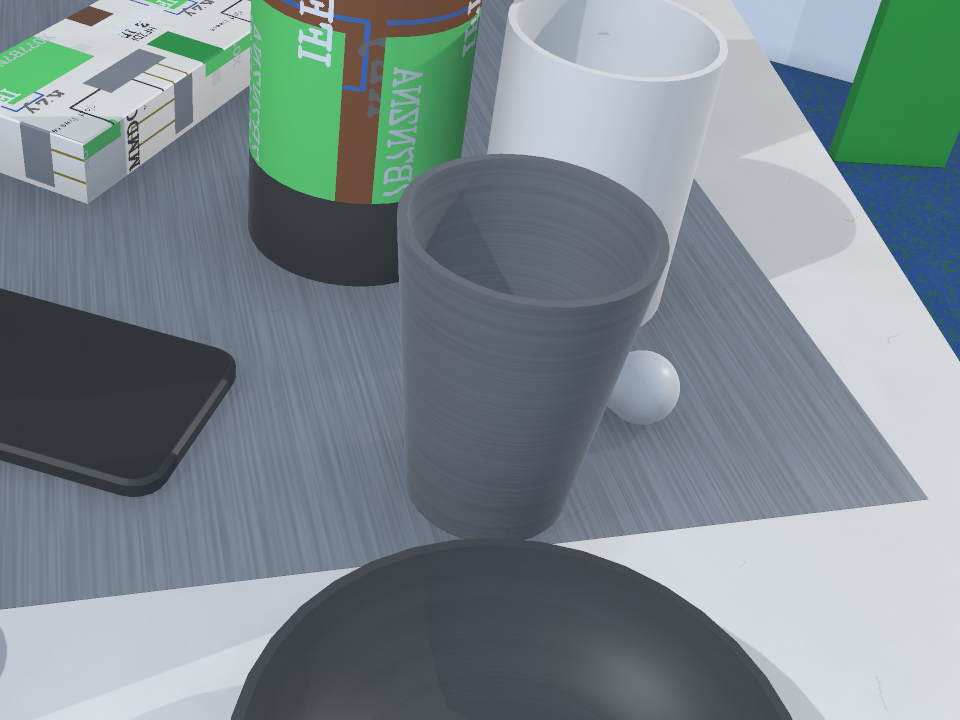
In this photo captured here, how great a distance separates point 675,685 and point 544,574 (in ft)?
0.159

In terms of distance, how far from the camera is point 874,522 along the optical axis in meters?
0.442

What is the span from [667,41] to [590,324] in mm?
199

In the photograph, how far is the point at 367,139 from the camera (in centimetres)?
46.8

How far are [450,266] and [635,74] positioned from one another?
156 mm

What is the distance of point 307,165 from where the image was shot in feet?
1.569

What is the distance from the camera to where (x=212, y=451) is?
0.427 m

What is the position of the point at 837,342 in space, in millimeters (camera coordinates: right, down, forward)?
(151, -7, 524)

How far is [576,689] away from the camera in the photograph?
1.182ft

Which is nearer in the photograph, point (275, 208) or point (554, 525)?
point (554, 525)

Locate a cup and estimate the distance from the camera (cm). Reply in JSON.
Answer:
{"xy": [507, 356], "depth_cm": 34.8}

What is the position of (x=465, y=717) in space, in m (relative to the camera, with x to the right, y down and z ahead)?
(-0.004, 0.101, 0.352)

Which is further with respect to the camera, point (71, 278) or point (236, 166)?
point (236, 166)

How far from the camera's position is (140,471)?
404mm

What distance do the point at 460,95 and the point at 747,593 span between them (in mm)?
217

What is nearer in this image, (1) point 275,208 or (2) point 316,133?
(2) point 316,133

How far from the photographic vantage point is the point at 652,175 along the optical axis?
0.459m

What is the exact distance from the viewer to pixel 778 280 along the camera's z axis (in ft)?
1.823
